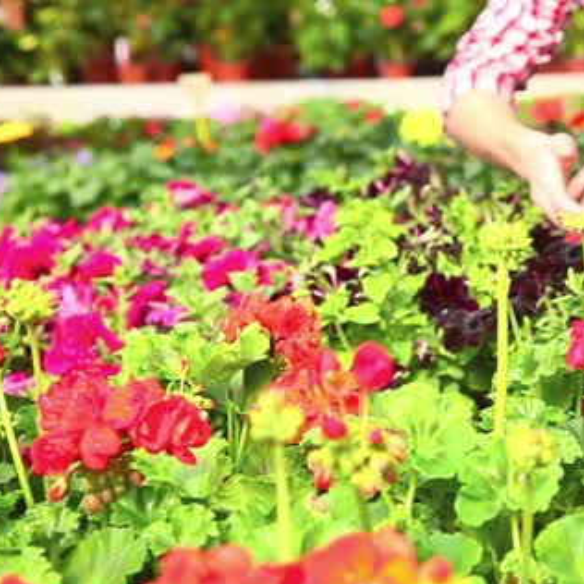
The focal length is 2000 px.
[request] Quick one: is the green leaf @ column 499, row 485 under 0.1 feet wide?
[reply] Nope.
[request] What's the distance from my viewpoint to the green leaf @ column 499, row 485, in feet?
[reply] Around 4.2 feet.
